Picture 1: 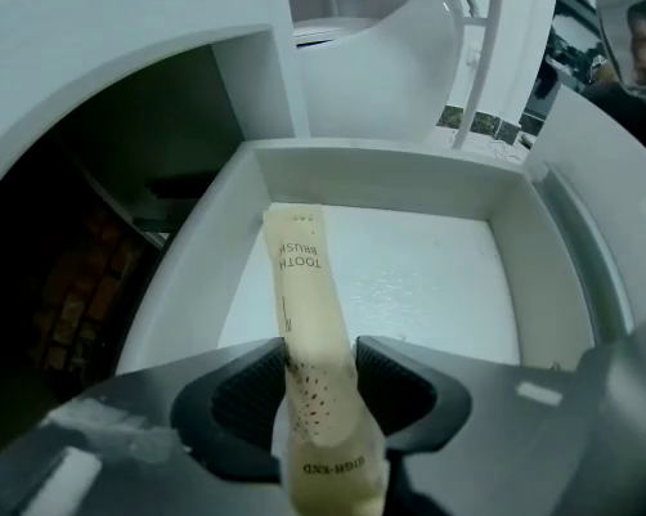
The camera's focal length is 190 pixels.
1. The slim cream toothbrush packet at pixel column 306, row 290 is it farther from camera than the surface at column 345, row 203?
No
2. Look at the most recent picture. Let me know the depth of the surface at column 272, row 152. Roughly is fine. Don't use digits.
Thirteen centimetres
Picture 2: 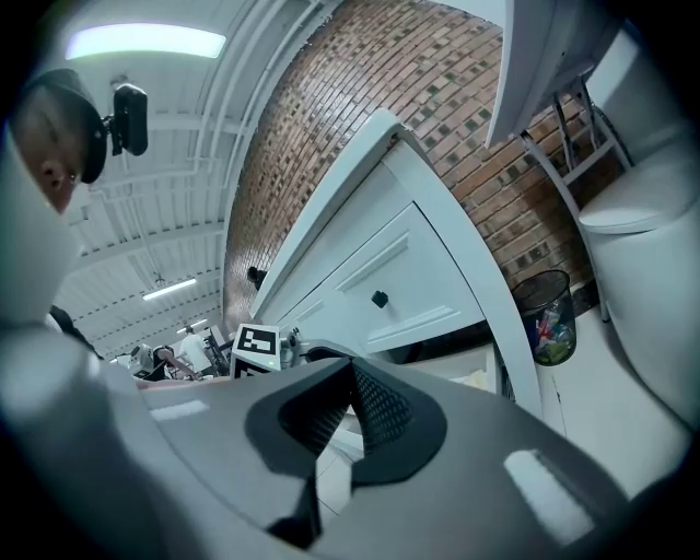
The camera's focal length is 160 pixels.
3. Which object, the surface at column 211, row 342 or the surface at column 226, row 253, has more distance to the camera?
The surface at column 211, row 342
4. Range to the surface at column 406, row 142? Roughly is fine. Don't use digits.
Twenty-one centimetres
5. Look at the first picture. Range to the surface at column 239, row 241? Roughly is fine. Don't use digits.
Fourteen centimetres
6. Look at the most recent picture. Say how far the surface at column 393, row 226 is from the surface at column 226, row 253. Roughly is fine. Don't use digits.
Three hundred forty-four centimetres
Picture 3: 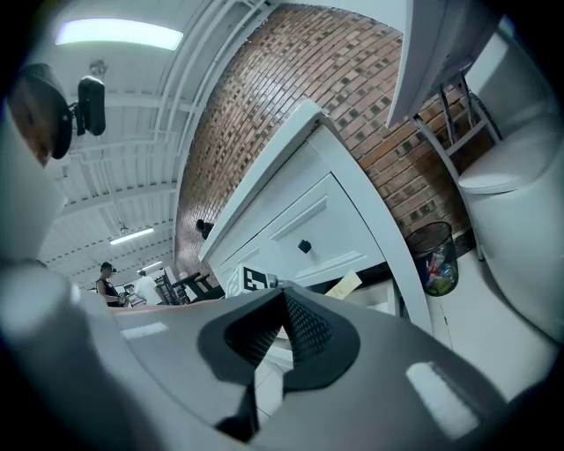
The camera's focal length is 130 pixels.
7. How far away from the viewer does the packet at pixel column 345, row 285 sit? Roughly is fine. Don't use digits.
Twenty-five centimetres
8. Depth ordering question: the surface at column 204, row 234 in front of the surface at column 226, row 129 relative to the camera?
No
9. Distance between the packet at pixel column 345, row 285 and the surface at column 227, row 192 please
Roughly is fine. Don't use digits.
One hundred thirty-two centimetres
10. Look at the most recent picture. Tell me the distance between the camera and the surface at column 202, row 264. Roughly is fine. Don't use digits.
Two hundred fifty-five centimetres
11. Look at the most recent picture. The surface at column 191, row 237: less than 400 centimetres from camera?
Yes
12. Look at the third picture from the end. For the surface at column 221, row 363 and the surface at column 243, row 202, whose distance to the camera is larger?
The surface at column 243, row 202
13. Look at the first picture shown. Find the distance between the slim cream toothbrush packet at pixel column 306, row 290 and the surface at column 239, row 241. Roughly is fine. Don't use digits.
Six centimetres
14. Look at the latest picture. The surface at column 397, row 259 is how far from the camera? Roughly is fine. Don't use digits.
Twenty-one centimetres
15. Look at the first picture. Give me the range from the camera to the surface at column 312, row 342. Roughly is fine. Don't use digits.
Twelve centimetres
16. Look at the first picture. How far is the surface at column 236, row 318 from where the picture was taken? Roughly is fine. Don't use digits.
Thirteen centimetres
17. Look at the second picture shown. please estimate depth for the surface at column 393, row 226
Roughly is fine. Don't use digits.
Twenty-six centimetres
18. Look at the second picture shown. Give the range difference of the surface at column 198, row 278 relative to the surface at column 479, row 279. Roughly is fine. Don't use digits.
Two hundred eighty-four centimetres
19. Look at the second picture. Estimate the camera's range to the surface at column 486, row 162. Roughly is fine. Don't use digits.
Forty-four centimetres
